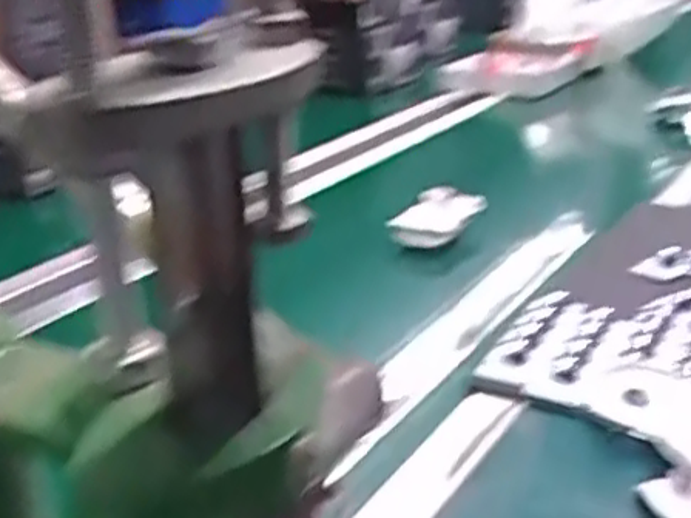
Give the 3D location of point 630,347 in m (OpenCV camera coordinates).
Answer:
(0.227, 0.071, 0.711)

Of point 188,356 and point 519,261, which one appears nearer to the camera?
point 188,356

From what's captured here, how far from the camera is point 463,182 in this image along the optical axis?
194.9cm

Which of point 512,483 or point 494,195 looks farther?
point 494,195

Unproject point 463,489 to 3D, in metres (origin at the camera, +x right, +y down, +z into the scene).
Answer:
(0.077, 0.151, 0.590)

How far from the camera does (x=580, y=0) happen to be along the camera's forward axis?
5.003 feet

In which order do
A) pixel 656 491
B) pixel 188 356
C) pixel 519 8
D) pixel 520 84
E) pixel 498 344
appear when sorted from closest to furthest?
pixel 188 356 < pixel 656 491 < pixel 498 344 < pixel 520 84 < pixel 519 8

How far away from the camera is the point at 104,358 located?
21.0 cm

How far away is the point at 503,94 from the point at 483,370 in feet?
3.295

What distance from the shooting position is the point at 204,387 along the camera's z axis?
19.6 cm

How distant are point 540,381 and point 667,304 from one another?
0.542 feet

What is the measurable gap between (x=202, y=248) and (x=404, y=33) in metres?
1.438

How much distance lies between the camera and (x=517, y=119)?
1688 millimetres

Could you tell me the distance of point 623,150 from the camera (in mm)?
1729

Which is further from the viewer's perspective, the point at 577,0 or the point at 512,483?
the point at 577,0

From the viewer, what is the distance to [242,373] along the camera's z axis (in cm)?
19.6

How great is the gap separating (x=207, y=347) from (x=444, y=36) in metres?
1.566

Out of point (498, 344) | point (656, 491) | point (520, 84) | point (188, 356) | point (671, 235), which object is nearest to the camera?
point (188, 356)

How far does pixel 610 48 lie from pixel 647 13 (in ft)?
0.357

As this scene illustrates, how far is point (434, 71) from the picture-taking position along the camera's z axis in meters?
1.596

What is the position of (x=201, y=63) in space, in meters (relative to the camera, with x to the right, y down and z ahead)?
(-0.027, -0.036, 0.170)

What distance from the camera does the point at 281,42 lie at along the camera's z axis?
189 mm

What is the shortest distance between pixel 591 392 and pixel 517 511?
0.142 metres
